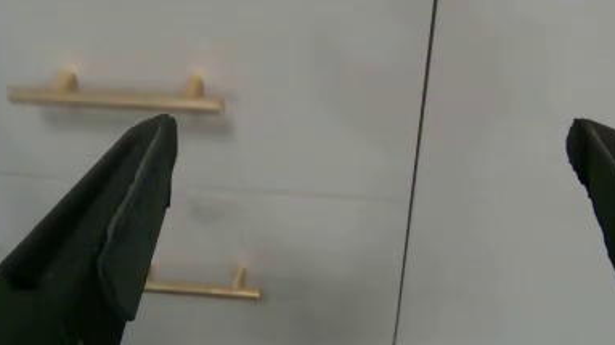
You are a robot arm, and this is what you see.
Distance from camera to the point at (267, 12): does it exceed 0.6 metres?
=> No.
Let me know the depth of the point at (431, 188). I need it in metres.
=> 0.370 metres.
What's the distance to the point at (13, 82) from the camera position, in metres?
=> 0.349 metres.
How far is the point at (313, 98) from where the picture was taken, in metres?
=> 0.324 metres.
